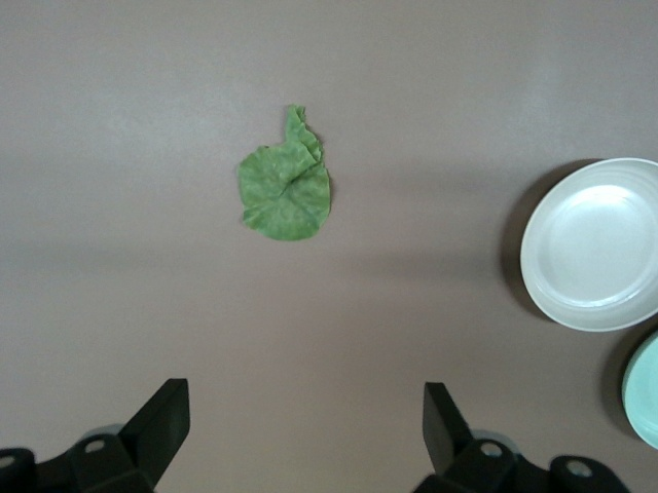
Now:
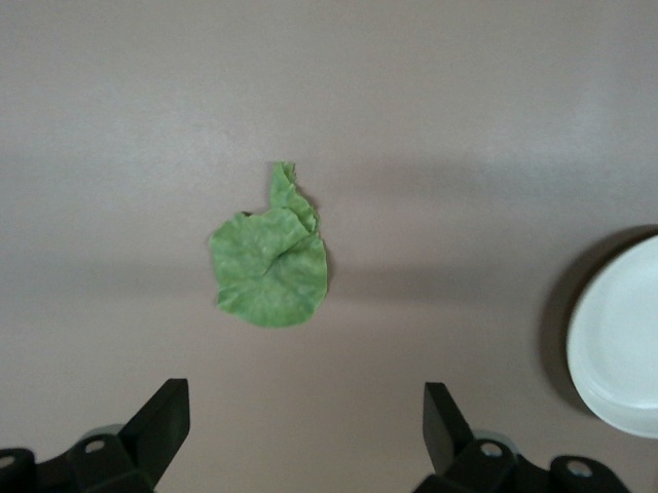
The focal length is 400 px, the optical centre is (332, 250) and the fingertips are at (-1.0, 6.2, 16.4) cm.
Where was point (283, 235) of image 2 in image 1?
[296, 163]
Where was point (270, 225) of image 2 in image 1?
[286, 154]
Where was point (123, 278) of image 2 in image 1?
[168, 202]
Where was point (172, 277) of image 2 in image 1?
[207, 200]
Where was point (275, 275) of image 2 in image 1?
[288, 197]
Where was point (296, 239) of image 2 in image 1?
[306, 167]
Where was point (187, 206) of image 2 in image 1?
[220, 142]
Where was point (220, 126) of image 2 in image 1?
[247, 77]
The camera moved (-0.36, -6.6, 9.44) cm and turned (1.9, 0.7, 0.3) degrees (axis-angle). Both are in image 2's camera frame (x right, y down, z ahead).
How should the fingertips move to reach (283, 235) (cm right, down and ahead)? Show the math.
In image 1: (296, 163)
Lens distortion: small
Without the rotation = (296, 163) rotated by (-1.9, -0.7, -0.3) degrees = (291, 177)
Shift in y = 177 - 235 = -58 px
Pixels from centre = 177 - 250 = -73 px
Depth = (focal length * move down - pixels from centre * move ahead) / shift = (400 * (-6.6) - (-73) * 9.44) / (-58) = (-2640 - (-689.12)) / (-58) = -1950.88 / (-58) = 33.6 cm
Right of the camera = (x - centre x) * depth / focal length = (283 - 332) * 33.6 / 400 = -4.1 cm
Down from the camera = (y - centre y) * depth / focal length = (235 - 250) * 33.6 / 400 = -1.3 cm
From the fingertips = (right, down, depth) - fingertips = (-4.1, -1.3, 33.6) - (-1.0, 6.2, 16.4) = (-3.1, -7.5, 17.2) cm
If I closed now, would that point be between the fingertips? no
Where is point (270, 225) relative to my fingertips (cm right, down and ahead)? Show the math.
In image 1: (286, 154)
Lens distortion: small
Without the rotation = (286, 154) rotated by (-1.9, -0.7, -0.3) degrees = (281, 168)
Shift in y = 168 - 225 = -57 px
Pixels from centre = 168 - 250 = -82 px
Depth = (focal length * move down - pixels from centre * move ahead) / shift = (400 * (-6.6) - (-82) * 9.44) / (-57) = (-2640 - (-774.08)) / (-57) = -1865.92 / (-57) = 32.7 cm
Right of the camera = (x - centre x) * depth / focal length = (270 - 332) * 32.7 / 400 = -5.1 cm
Down from the camera = (y - centre y) * depth / focal length = (225 - 250) * 32.7 / 400 = -2.0 cm
From the fingertips = (right, down, depth) - fingertips = (-5.1, -2.0, 32.7) - (-1.0, 6.2, 16.4) = (-4.1, -8.2, 16.3) cm
If I closed now, would that point be between the fingertips? no
